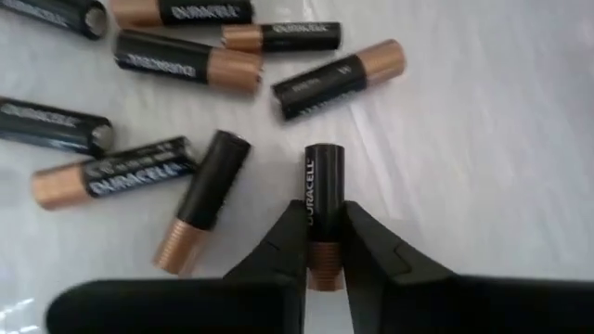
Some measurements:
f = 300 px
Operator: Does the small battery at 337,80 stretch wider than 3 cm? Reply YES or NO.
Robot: NO
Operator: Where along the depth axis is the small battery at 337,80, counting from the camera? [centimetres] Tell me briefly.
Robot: From the viewpoint of this photo, the small battery at 337,80 is 9.8 cm away.
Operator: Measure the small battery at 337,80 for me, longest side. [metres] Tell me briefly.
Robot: The longest measurement of the small battery at 337,80 is around 0.047 m.
